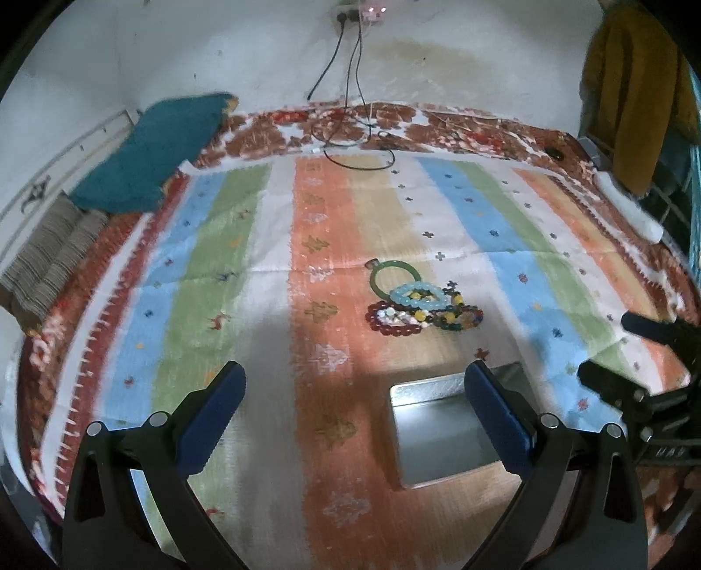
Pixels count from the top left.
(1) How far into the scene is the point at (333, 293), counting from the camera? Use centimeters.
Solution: Roughly 35.8 cm from the viewpoint.
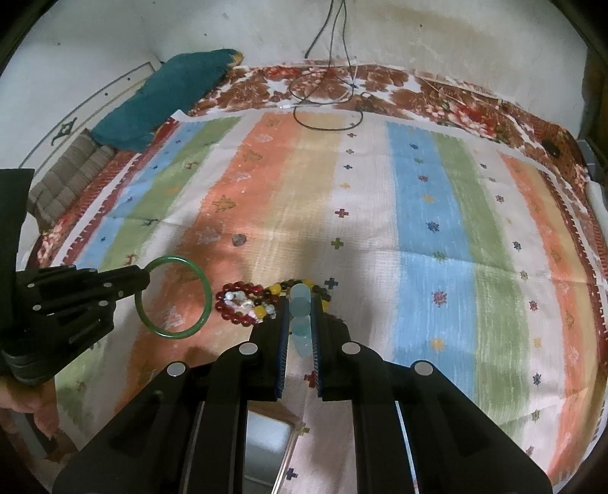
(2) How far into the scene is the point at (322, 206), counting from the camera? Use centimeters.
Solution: Roughly 34.9 cm from the viewpoint.
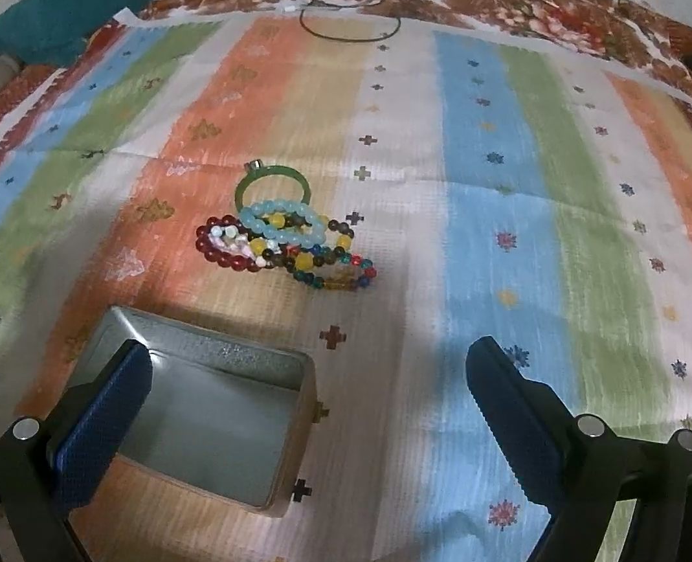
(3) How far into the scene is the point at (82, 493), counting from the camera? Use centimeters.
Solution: Roughly 6.4 cm from the viewpoint.
